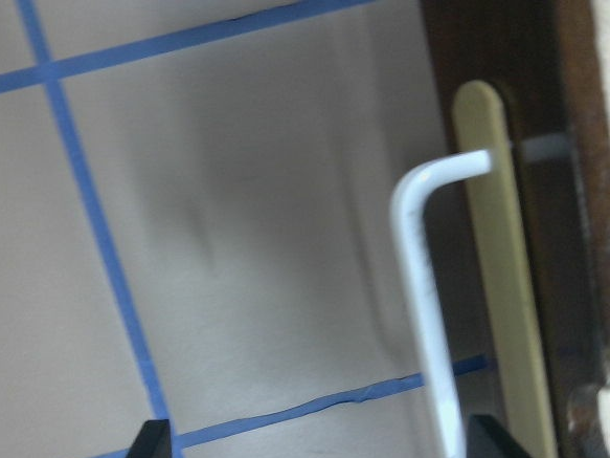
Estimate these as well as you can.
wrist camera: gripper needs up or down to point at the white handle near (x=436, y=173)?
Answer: up
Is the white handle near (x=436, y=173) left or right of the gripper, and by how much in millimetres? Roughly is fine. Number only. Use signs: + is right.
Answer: 38
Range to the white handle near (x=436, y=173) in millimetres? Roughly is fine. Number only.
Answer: 155
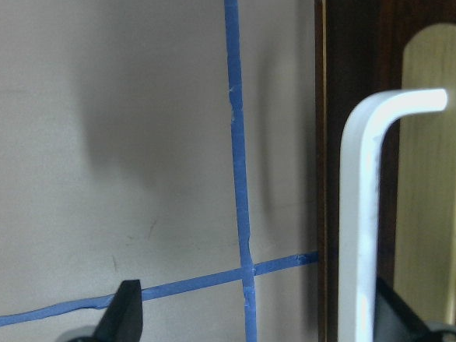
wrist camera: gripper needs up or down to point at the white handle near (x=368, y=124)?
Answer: up
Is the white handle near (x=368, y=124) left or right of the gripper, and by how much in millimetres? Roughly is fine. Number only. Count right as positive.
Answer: 44
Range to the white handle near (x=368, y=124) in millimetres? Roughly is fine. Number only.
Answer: 137
